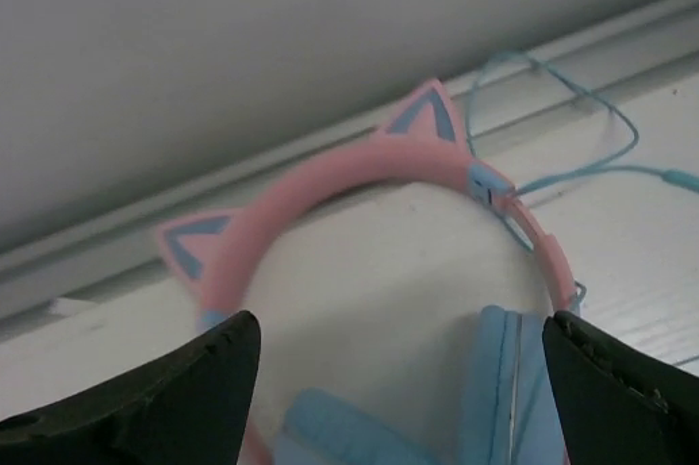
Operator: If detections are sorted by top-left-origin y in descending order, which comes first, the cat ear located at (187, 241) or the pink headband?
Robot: The cat ear
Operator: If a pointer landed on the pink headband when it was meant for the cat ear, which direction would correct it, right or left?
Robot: Left
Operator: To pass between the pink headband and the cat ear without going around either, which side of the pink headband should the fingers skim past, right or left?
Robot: Left
